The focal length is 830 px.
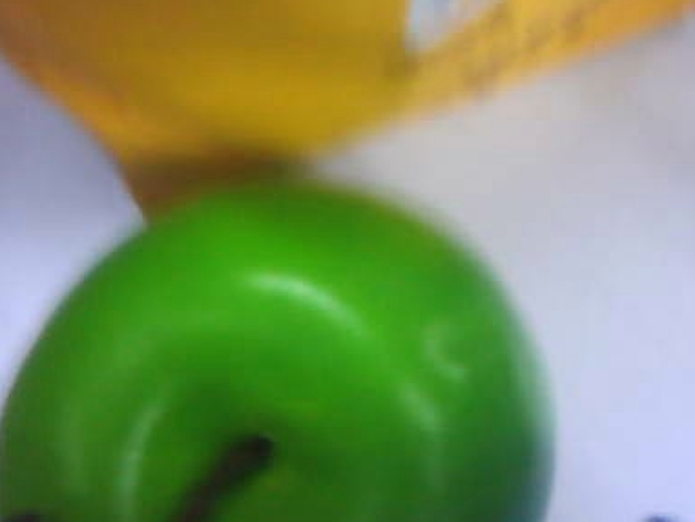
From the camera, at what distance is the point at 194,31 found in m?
0.092

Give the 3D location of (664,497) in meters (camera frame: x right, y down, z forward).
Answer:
(0.069, 0.051, 0.180)

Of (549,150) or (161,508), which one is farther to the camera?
(549,150)

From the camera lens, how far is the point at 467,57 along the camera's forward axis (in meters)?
0.125

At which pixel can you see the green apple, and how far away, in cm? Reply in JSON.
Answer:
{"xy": [278, 406], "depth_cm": 9.6}

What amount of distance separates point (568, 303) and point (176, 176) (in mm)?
92

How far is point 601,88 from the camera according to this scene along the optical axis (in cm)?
20.1

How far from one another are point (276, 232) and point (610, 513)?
4.39 inches

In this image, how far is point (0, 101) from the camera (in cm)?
18.4

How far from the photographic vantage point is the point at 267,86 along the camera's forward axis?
0.110 m

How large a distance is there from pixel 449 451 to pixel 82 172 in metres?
0.117

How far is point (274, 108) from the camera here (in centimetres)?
12.0

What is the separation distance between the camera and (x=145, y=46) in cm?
9.6

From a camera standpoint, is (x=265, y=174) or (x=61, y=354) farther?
(x=265, y=174)

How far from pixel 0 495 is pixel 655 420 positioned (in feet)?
0.439

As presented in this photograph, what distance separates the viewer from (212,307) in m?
0.102

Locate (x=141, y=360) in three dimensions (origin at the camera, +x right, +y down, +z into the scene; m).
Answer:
(-0.024, 0.012, 0.102)

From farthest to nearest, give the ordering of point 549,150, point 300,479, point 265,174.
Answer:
point 549,150 > point 265,174 > point 300,479
